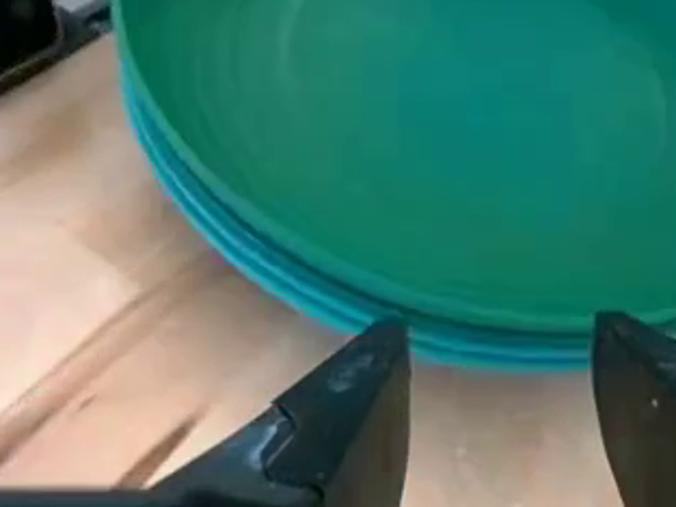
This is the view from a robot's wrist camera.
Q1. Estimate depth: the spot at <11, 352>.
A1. 8.5 in.

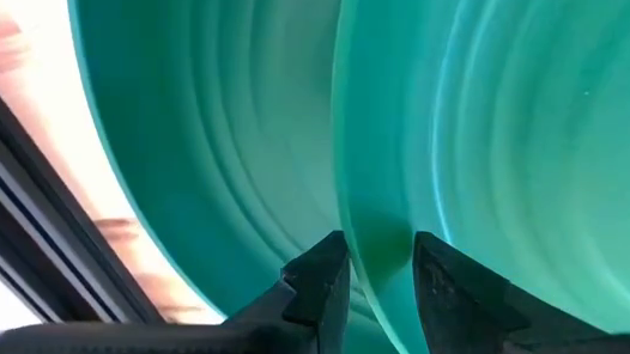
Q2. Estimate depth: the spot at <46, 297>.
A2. 9.9 in.

